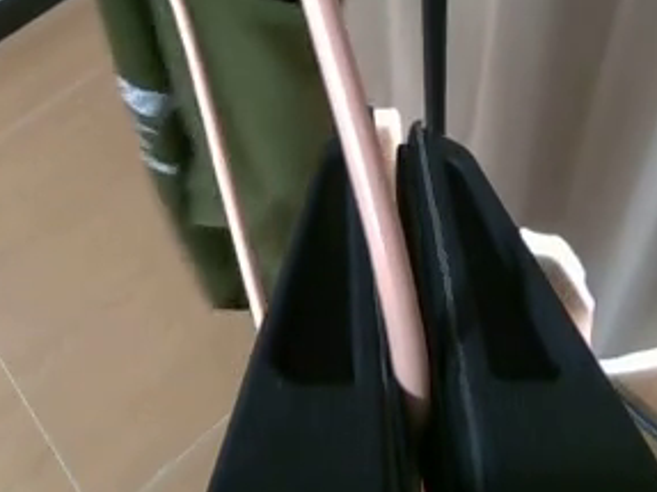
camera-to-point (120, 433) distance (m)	1.28
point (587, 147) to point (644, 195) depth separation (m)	0.17
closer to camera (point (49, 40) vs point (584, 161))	point (584, 161)
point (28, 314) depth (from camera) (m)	1.42
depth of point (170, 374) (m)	1.31
